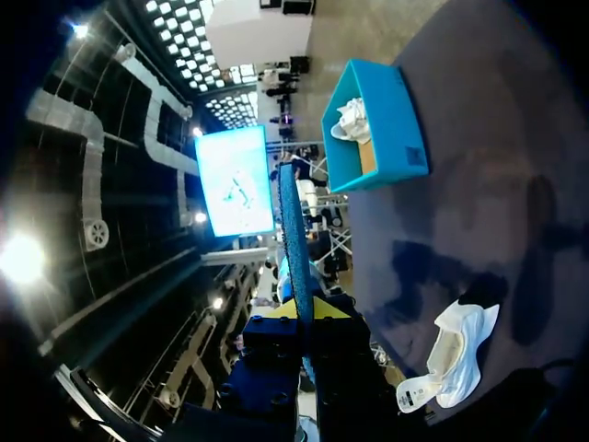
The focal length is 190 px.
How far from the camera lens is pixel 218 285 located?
6465 millimetres

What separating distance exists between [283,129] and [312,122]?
2.139 metres

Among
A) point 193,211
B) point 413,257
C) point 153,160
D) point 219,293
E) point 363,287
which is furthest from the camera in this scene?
point 219,293

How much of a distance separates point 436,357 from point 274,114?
7.517 m

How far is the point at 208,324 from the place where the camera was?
17.970 feet

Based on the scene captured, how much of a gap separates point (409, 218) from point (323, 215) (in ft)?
10.774

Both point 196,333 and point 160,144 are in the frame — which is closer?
point 160,144

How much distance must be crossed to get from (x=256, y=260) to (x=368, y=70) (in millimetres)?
6231

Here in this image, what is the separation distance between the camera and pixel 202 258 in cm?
600.4

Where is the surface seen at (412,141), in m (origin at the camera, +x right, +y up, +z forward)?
(0.229, 0.186, 0.348)

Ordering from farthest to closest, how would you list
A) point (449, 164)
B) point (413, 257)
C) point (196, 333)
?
point (196, 333), point (413, 257), point (449, 164)

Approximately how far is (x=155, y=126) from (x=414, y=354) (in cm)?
655.1

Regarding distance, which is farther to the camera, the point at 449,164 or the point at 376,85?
the point at 376,85

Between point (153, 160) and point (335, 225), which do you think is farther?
point (153, 160)

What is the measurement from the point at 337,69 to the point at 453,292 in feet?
11.076

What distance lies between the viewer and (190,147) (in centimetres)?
550.1

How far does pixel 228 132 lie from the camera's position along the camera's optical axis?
4.574ft

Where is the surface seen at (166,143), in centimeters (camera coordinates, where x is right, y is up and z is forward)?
(-424.3, 250.1, 427.4)

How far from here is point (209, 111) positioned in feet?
19.178

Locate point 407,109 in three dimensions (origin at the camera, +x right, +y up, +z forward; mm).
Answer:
(230, 271, 344)

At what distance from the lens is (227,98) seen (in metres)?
5.631

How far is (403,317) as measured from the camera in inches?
20.18

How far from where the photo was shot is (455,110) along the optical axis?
23.5cm
